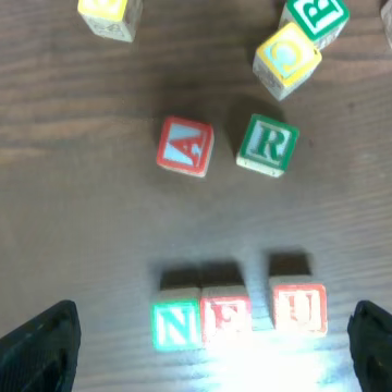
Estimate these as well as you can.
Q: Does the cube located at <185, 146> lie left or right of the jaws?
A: left
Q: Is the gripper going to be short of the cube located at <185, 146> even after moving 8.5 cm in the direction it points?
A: yep
